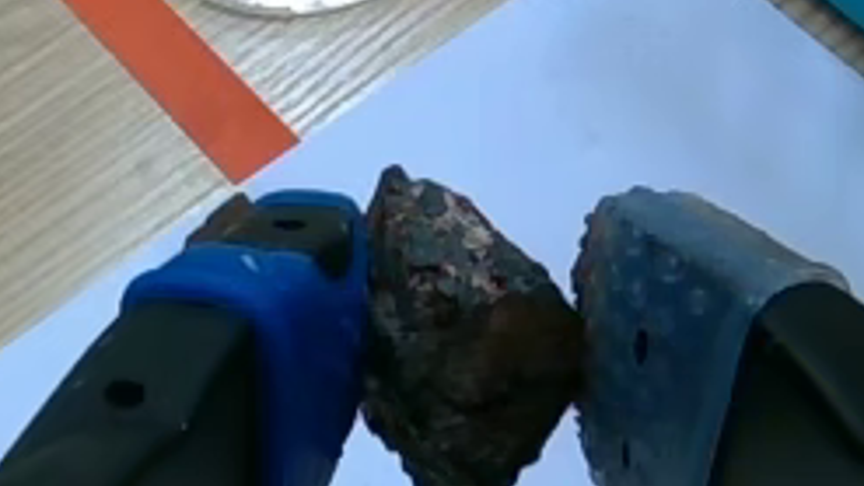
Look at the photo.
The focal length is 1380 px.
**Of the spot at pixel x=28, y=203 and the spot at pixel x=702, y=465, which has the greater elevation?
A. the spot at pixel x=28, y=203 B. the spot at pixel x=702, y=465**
B. the spot at pixel x=702, y=465

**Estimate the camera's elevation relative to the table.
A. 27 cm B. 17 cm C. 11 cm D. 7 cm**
A. 27 cm

